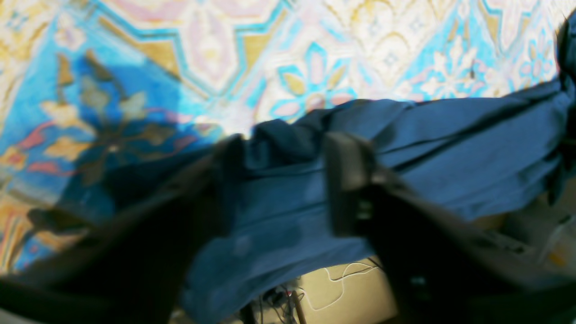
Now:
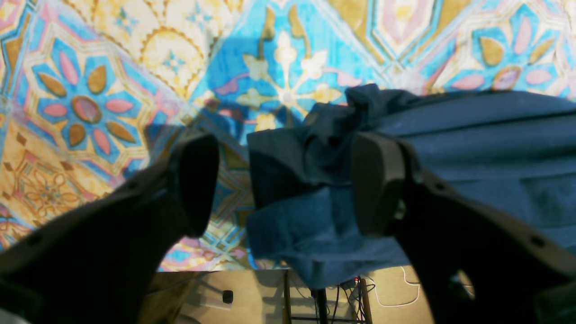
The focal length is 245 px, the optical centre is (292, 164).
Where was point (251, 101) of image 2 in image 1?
[65, 151]
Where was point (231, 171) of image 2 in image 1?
[63, 231]
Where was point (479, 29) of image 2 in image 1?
[281, 66]
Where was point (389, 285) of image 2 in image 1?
[318, 288]
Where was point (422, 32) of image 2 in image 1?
[234, 71]
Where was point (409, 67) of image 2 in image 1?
[233, 101]
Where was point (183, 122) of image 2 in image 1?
out of view
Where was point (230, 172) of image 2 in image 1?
[60, 234]
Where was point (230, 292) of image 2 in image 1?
out of view
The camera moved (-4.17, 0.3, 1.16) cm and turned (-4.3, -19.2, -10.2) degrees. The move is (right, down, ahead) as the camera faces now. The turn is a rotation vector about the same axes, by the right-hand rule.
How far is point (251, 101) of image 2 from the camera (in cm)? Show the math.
Same point in image 1: (65, 151)
Lens distortion: small
Without the rotation = (65, 151) rotated by (4.3, 19.2, 10.2) degrees = (189, 111)
Shift in x = 189 - 251 = -62 px
Pixels from centre = 189 - 292 = -103 px
Depth = (focal length * move right - pixels from centre * move ahead) / shift = (245 * (-4.17) - (-103) * 1.16) / (-62) = (-1021.65 - (-119.48)) / (-62) = -902.17 / (-62) = 14.6 cm
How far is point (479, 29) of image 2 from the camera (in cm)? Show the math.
Same point in image 1: (281, 66)
Lens distortion: small
Without the rotation = (281, 66) rotated by (4.3, 19.2, 10.2) degrees = (387, 45)
Shift in x = 387 - 479 = -92 px
Pixels from centre = 387 - 292 = 95 px
Depth = (focal length * move right - pixels from centre * move ahead) / shift = (245 * (-4.17) - 95 * 1.16) / (-92) = (-1021.65 - 110.2) / (-92) = -1131.85 / (-92) = 12.3 cm
